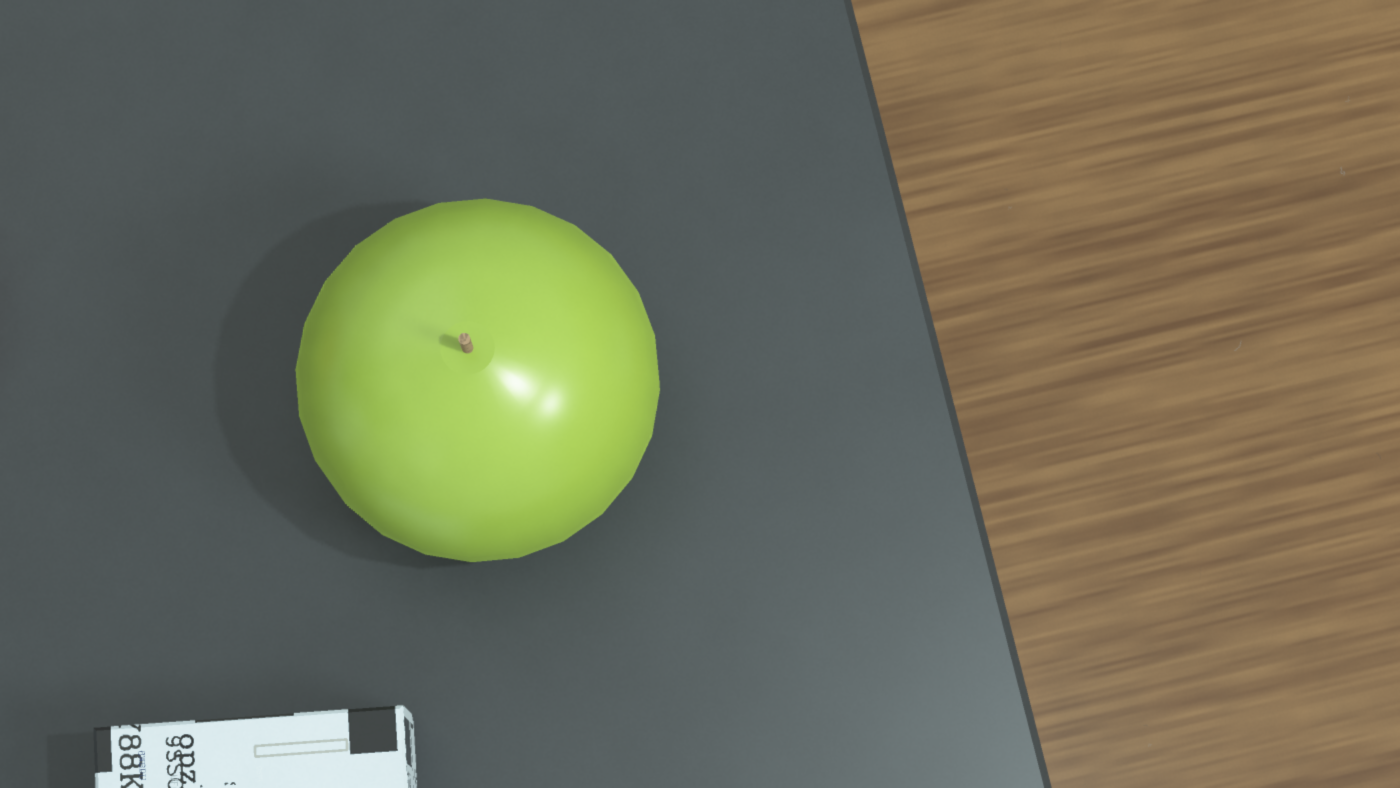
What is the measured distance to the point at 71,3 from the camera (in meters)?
0.81

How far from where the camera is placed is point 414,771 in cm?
77.7

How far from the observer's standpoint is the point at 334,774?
755 millimetres

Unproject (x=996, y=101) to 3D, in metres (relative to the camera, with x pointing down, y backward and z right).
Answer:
(-0.143, -1.660, 0.145)

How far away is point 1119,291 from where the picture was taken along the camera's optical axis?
164.4 centimetres

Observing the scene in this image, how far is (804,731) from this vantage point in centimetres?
78.4

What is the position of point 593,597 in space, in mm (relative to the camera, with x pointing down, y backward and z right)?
(47, -790, -25)

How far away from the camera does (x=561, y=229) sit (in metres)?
0.75

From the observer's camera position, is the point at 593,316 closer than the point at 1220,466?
Yes

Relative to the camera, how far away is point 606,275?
29.34 inches

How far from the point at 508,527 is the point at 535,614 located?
56 mm

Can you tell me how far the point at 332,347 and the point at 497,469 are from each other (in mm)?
46

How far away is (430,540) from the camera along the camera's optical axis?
29.28 inches

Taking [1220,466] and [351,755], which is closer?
[351,755]

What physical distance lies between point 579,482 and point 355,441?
49 mm

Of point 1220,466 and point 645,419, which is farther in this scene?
point 1220,466

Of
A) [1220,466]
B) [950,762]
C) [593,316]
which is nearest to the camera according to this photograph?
[593,316]

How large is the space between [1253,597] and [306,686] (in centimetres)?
90.4

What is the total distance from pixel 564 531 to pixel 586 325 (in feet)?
0.16

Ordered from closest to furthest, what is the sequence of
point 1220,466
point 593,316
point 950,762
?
point 593,316 → point 950,762 → point 1220,466

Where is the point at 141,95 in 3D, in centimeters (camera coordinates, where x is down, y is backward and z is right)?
(-7.1, -81.1, -13.3)

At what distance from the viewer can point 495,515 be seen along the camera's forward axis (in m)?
0.73

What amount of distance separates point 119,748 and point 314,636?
0.183 feet
